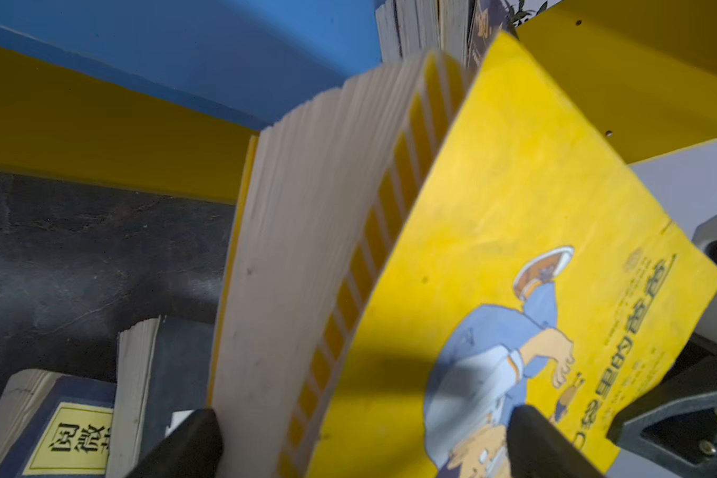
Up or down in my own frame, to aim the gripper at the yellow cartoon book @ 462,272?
Up
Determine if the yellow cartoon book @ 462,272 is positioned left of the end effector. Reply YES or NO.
NO
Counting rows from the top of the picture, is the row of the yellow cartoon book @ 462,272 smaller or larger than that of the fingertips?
Smaller
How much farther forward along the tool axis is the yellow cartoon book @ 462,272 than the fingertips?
About 0.007 metres
